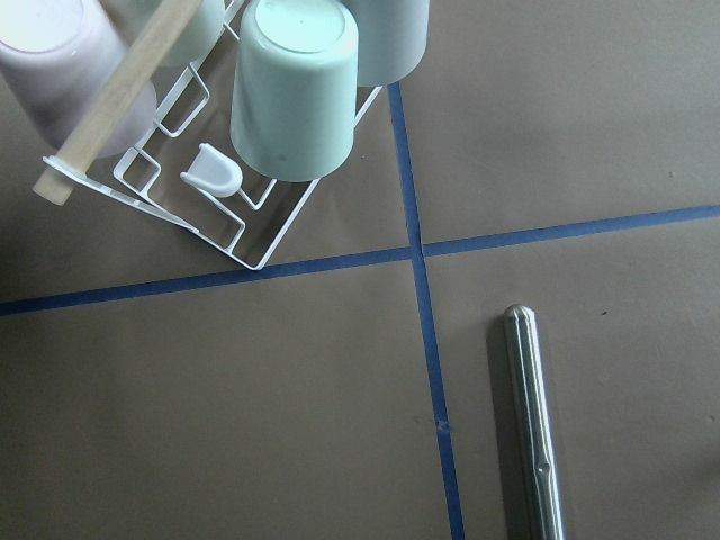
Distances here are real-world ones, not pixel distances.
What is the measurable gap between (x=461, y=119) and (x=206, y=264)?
22.5 cm

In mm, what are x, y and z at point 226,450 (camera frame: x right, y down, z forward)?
(-100, 133, 392)

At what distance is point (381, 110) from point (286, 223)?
11.4 centimetres

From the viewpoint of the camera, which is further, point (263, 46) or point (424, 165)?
point (424, 165)

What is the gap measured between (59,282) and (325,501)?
0.26 m

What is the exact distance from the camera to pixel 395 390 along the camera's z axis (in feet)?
1.30

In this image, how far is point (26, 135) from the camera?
399 millimetres

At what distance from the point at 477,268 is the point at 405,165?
0.315ft

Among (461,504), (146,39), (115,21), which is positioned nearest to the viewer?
(146,39)

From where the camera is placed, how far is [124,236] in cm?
39.8

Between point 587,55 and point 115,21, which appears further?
point 587,55

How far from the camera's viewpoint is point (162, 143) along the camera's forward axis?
39.9 cm

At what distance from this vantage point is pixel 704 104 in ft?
1.33

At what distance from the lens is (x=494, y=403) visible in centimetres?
39.6

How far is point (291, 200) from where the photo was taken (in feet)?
1.31

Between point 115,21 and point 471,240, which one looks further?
point 471,240

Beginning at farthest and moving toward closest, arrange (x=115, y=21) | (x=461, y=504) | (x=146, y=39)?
(x=461, y=504) > (x=115, y=21) > (x=146, y=39)

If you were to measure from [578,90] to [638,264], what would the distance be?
14.3 cm

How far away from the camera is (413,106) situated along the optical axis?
404 millimetres

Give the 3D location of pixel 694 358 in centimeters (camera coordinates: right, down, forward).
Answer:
(25.5, 6.5, 39.9)

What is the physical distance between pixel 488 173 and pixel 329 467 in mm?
254

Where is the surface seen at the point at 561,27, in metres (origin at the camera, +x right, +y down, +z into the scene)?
(0.157, -0.192, 0.408)

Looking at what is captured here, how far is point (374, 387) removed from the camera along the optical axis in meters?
0.40
